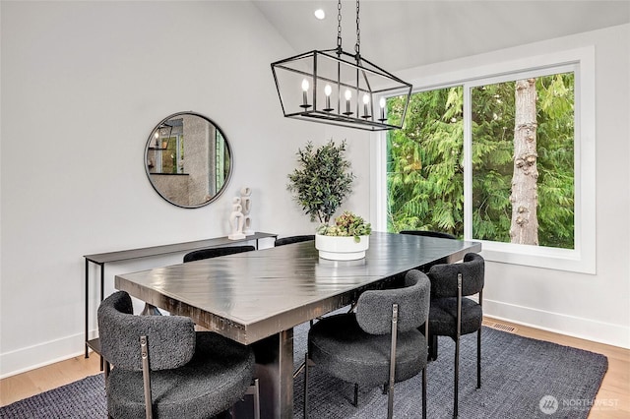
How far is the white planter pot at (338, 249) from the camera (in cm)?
244.7
